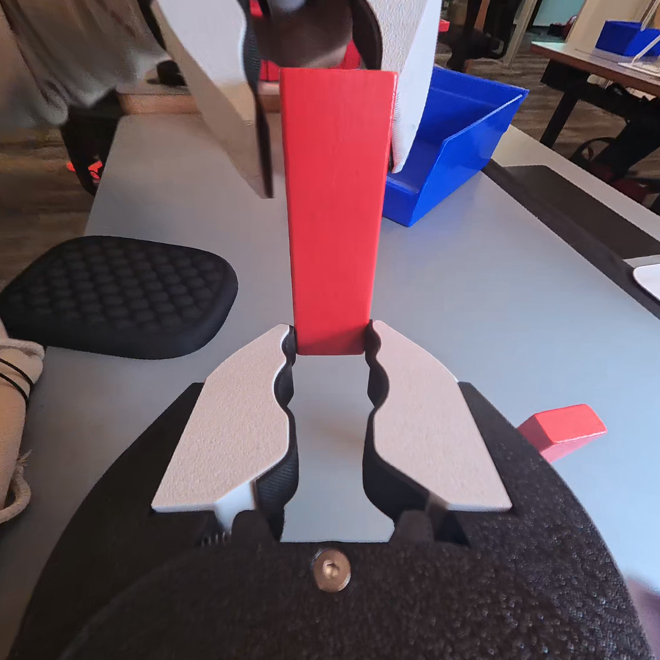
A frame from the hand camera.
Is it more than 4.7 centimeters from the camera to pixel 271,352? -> yes
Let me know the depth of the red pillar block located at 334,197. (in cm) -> around 9.6 centimeters
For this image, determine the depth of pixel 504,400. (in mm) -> around 249 millimeters
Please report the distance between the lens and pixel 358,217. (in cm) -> around 10.0 centimeters
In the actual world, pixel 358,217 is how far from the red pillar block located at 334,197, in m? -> around 0.009 meters
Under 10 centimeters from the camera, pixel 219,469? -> yes
